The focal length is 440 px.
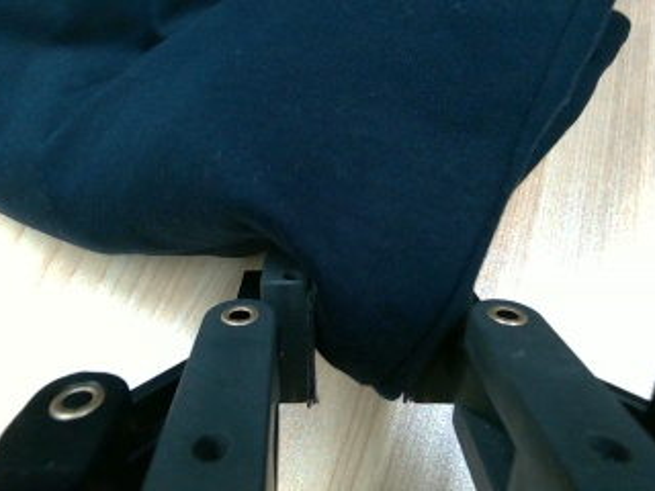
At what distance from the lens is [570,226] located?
13.6 centimetres

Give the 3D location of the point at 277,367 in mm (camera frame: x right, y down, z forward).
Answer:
(-8, 19, 68)

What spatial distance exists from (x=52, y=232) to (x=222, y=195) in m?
0.072

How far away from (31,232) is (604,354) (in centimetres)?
18.0

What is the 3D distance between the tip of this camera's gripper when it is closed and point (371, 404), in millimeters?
35

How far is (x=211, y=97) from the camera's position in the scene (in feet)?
0.276

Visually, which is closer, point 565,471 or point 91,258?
point 565,471

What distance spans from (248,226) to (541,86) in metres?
0.057

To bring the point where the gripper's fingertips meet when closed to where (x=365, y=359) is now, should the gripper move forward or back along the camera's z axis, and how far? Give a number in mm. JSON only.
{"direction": "back", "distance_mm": 31}

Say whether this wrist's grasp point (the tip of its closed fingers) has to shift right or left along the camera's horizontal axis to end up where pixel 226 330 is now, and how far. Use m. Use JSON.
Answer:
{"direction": "left", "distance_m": 0.022}

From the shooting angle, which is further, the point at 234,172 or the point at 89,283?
the point at 89,283

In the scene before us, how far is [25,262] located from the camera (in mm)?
143

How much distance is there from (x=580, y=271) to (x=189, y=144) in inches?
4.39

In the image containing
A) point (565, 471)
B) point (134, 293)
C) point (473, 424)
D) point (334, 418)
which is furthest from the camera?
point (134, 293)

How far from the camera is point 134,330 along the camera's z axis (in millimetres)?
128

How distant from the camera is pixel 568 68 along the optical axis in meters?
0.073

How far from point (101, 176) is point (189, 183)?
0.96 inches

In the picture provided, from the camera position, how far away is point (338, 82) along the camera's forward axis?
0.259 feet

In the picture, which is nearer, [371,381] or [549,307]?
[371,381]

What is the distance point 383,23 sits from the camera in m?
0.076

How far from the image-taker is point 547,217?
0.138 meters

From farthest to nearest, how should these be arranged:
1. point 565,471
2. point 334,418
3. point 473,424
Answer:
point 334,418 → point 473,424 → point 565,471

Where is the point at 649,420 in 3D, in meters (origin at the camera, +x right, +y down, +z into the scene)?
(0.044, 0.024, 0.062)

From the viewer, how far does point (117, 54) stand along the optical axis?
0.143 metres

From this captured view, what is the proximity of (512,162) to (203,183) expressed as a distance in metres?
0.056

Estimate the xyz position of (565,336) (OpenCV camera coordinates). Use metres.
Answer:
(0.063, 0.024, 0.120)

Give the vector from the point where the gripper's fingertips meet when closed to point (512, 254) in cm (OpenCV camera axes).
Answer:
(4.8, -0.4, 2.0)
